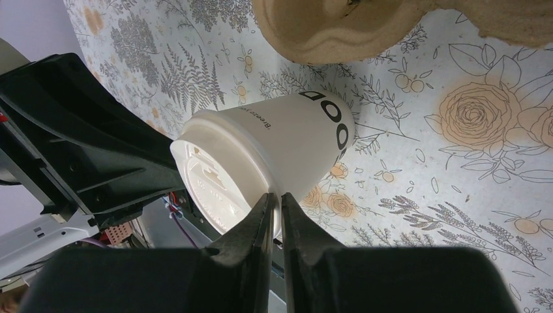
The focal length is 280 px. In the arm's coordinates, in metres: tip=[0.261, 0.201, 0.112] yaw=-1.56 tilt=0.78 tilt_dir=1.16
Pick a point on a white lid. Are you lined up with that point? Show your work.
White lid: pixel (224, 175)
Going straight down, the gripper lands at: (302, 176)
Gap right in the picture ≈ -0.022 m
Gap up in the picture ≈ 0.011 m
Picture right, in the arm's axes = (cos(yaw), sin(yaw)) = (cos(-1.56), sin(-1.56)) = (0.011, -1.000)
Picture up, in the arm's axes = (-sin(yaw), cos(yaw)) = (1.000, 0.011)
Move = gap right * picture right + gap up * picture up = -0.022 * (0.011, -1.000) + 0.011 * (1.000, 0.011) = (0.011, 0.022) m
Target = tip + move = (0.261, 0.201) + (0.011, 0.022) = (0.272, 0.223) m
Length of the move = sqrt(0.011^2 + 0.022^2) = 0.025 m
Lined up (within 0.02 m)? 0.025 >= 0.02, so no
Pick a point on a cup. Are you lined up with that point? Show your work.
Cup: pixel (254, 149)
Going straight down, the gripper lands at: (302, 176)
Gap right in the picture ≈ -0.013 m
Gap up in the picture ≈ 0.024 m
Picture right, in the arm's axes = (cos(yaw), sin(yaw)) = (cos(-1.56), sin(-1.56)) = (0.011, -1.000)
Picture up, in the arm's axes = (-sin(yaw), cos(yaw)) = (1.000, 0.011)
Move = gap right * picture right + gap up * picture up = -0.013 * (0.011, -1.000) + 0.024 * (1.000, 0.011) = (0.024, 0.013) m
Target = tip + move = (0.261, 0.201) + (0.024, 0.013) = (0.285, 0.214) m
Length of the move = sqrt(0.024^2 + 0.013^2) = 0.027 m
Lined up (within 0.02 m)? 0.027 >= 0.02, so no
